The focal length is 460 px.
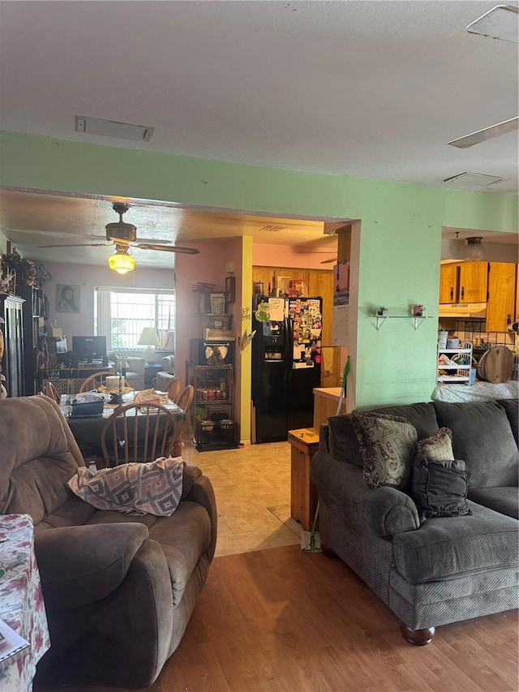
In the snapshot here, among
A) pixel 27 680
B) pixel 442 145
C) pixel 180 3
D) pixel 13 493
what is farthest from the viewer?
pixel 442 145

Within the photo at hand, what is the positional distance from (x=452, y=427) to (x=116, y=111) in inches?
99.5

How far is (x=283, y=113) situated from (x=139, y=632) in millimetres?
2175

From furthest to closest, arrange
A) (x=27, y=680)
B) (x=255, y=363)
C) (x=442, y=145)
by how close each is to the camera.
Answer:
(x=255, y=363) → (x=442, y=145) → (x=27, y=680)

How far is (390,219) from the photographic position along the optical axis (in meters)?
3.08

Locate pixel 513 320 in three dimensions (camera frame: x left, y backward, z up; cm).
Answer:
(-276, -497, 28)

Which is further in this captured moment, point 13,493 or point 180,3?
point 13,493

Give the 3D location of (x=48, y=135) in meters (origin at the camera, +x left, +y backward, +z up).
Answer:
(1.08, -2.33, 1.08)

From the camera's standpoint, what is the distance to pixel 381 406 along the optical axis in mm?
3125

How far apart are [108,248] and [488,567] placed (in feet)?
18.1

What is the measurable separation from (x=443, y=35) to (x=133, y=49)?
1020 millimetres

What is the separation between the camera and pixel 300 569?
2.66 meters

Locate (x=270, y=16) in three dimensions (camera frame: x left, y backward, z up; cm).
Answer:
(-3, -137, 98)

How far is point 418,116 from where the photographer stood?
205cm

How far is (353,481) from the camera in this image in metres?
2.44

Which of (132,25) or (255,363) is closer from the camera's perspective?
(132,25)

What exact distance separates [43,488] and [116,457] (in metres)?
1.03

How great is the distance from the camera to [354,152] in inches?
99.3

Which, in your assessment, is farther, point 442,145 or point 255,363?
point 255,363

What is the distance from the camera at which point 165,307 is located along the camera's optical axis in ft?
29.0

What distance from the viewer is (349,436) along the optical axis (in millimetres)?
2631

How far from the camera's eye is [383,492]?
224cm

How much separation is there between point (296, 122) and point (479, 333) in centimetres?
433
